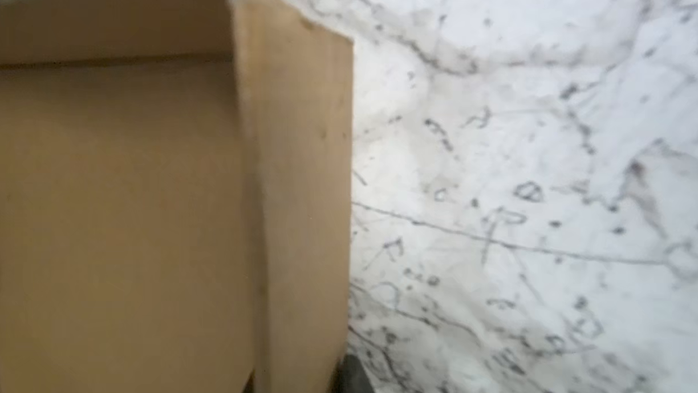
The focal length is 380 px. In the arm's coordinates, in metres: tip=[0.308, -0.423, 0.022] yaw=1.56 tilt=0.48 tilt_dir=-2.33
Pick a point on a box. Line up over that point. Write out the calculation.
Box: at (104, 137)
Spot straight below the gripper: (315, 348)
Error right in the image ≈ -0.059 m
Error up in the image ≈ 0.053 m
Image right, in the arm's axes = (cos(yaw), sin(yaw)) = (cos(1.56), sin(1.56)) = (0.011, 1.000)
Image up, in the arm's axes = (-sin(yaw), cos(yaw)) = (-1.000, 0.011)
Move = error right × image right + error up × image up = -0.059 × (0.011, 1.000) + 0.053 × (-1.000, 0.011) = (-0.054, -0.058) m
Goal = tip + move = (0.308, -0.423) + (-0.054, -0.058) = (0.254, -0.481) m
Distance to move = √((-0.054)² + (-0.058)²) = 0.079 m
Lined up before moving (within 0.02 m)? 0.079 ≥ 0.02, so no
